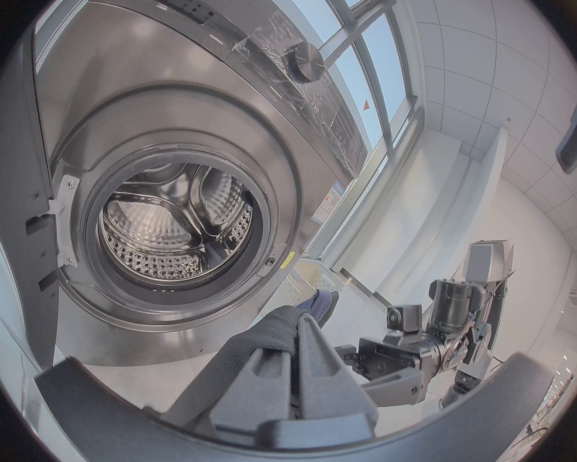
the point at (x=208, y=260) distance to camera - 21 in
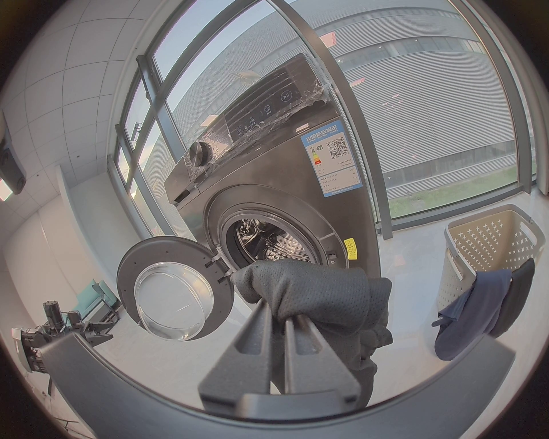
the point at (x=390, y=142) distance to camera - 28 in
